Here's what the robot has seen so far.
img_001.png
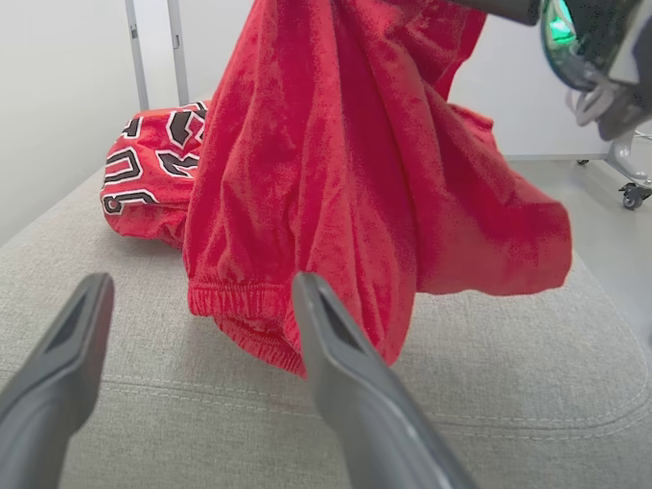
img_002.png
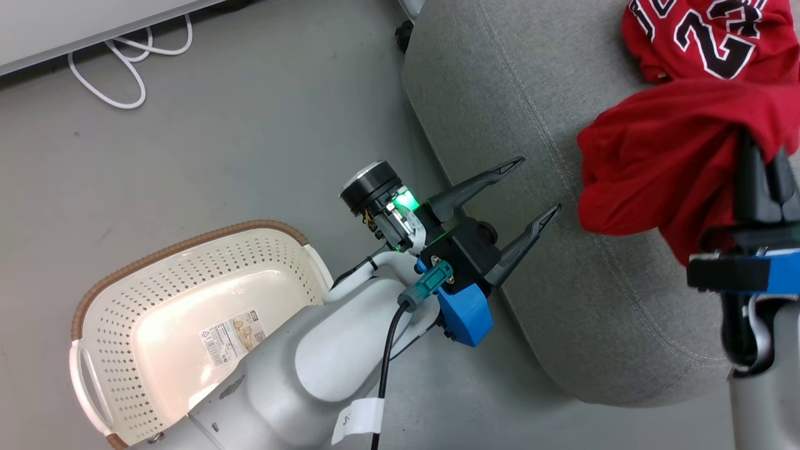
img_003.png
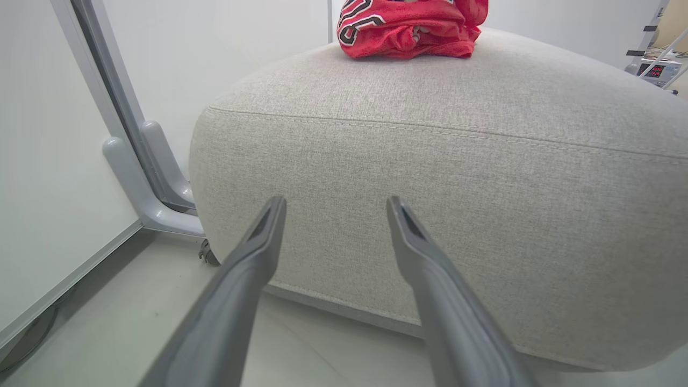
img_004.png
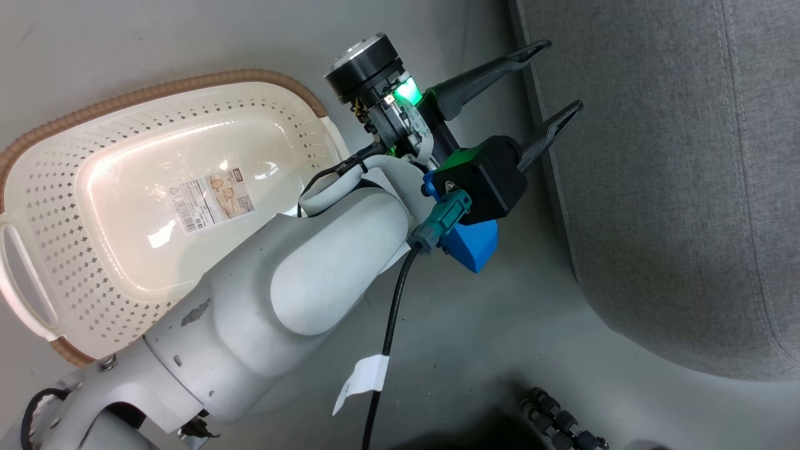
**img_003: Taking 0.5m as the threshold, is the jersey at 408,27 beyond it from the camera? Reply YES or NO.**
NO

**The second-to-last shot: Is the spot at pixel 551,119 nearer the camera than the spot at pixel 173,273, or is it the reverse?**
When the spot at pixel 551,119 and the spot at pixel 173,273 are compared by distance to the camera, the closer is the spot at pixel 551,119.

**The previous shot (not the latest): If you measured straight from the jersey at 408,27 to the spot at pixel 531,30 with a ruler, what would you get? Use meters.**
Between the jersey at 408,27 and the spot at pixel 531,30, the distance is 1.091m.

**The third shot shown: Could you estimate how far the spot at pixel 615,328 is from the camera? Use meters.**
The camera sees the spot at pixel 615,328 at a depth of 0.208m.

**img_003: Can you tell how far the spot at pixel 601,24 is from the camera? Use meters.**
Along the camera's viewing axis, the spot at pixel 601,24 is 0.927m out.

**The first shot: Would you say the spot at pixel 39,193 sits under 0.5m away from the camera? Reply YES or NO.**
NO

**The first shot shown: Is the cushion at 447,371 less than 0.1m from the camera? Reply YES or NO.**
NO

